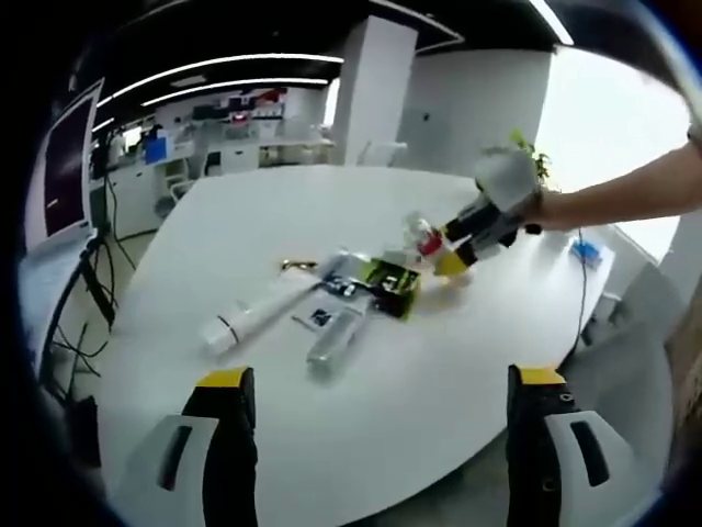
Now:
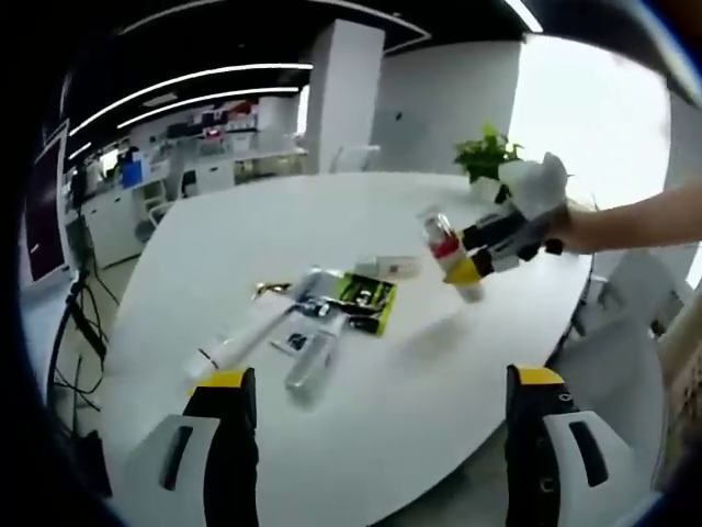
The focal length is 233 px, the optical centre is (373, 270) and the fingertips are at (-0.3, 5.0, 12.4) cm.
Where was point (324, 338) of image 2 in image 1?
[350, 316]
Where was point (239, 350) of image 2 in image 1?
[260, 321]
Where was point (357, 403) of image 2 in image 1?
[378, 384]
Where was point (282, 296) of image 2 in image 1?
[307, 274]
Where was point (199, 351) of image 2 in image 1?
[218, 318]
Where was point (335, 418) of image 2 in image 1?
[353, 399]
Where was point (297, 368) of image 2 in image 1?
[321, 343]
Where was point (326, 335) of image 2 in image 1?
[353, 313]
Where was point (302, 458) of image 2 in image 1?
[317, 436]
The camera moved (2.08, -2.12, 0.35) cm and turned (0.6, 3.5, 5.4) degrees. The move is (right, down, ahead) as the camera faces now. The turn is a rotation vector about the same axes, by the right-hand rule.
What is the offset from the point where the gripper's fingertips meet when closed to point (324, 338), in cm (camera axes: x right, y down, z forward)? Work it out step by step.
Same point in image 1: (350, 316)
Lens distortion: too large to triangulate
Depth ≈ 26.1 cm
Right of the camera ≈ -5.9 cm
Down from the camera ≈ 8.1 cm
Offset = (right, down, depth) - fingertips = (-5.9, 8.1, 26.1) - (-0.3, 5.0, 12.4) = (-5.6, 3.1, 13.7) cm
Is that point where the fingertips would close? no
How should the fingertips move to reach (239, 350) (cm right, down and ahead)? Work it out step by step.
Same point in image 1: (260, 321)
Lens distortion: too large to triangulate
Depth ≈ 24.4 cm
Right of the camera ≈ -16.9 cm
Down from the camera ≈ 10.1 cm
Offset = (right, down, depth) - fingertips = (-16.9, 10.1, 24.4) - (-0.3, 5.0, 12.4) = (-16.6, 5.1, 12.0) cm
Is that point where the fingertips would close? no
